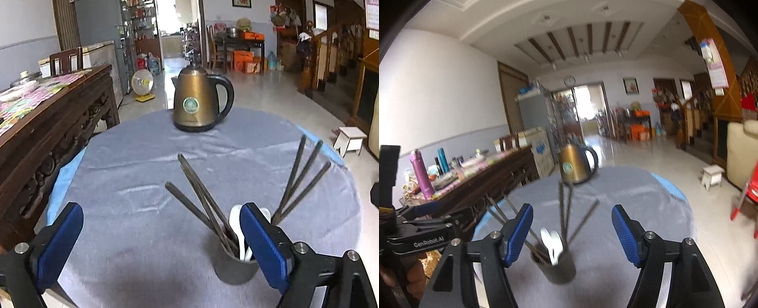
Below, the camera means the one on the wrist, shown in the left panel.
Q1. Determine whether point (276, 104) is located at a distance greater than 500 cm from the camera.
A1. No

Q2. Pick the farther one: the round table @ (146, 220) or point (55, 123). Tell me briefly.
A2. Looking at the round table @ (146, 220) and point (55, 123), the one further back is point (55, 123).

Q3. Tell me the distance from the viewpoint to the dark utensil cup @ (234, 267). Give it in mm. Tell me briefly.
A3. Seen from the camera, the dark utensil cup @ (234, 267) lies at a depth of 248 mm.

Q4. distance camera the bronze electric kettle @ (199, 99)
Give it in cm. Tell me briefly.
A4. The camera sees the bronze electric kettle @ (199, 99) at a depth of 66.9 cm.

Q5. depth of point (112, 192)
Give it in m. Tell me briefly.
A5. Measured from the camera, point (112, 192) is 0.481 m away.

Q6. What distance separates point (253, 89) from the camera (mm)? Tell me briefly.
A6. Along the camera's viewing axis, point (253, 89) is 3118 mm out.

